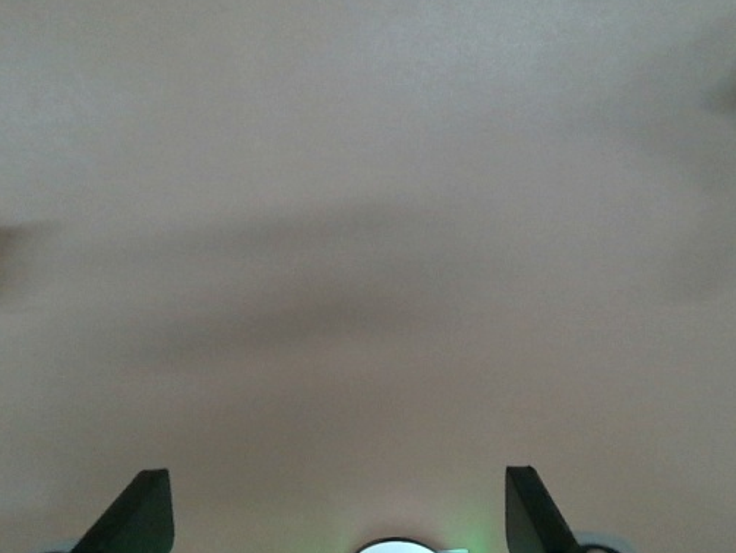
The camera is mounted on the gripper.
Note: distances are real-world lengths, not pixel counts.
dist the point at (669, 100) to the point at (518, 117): 15.1 centimeters.
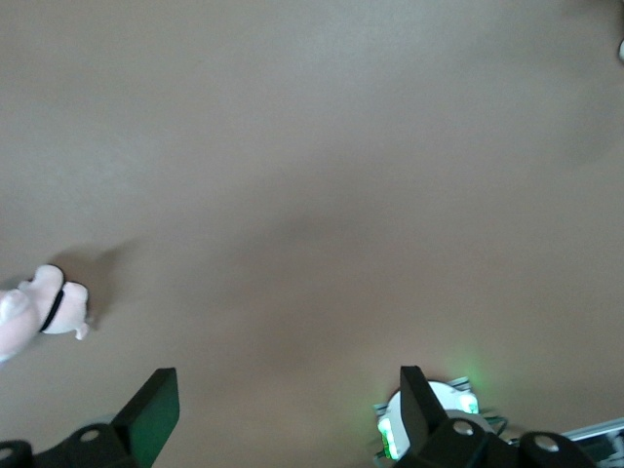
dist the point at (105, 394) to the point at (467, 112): 83.9 centimeters.
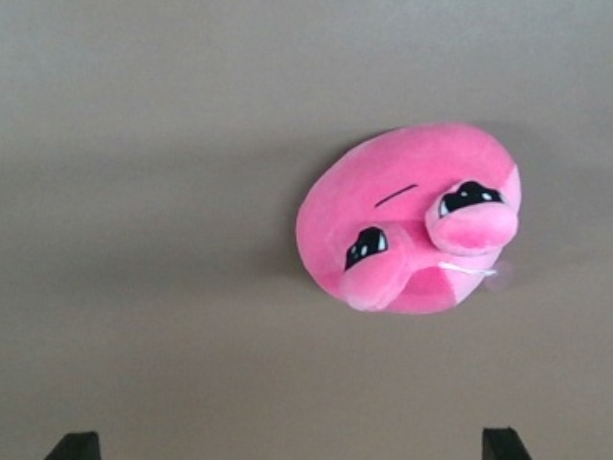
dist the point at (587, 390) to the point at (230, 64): 46.6 centimeters.
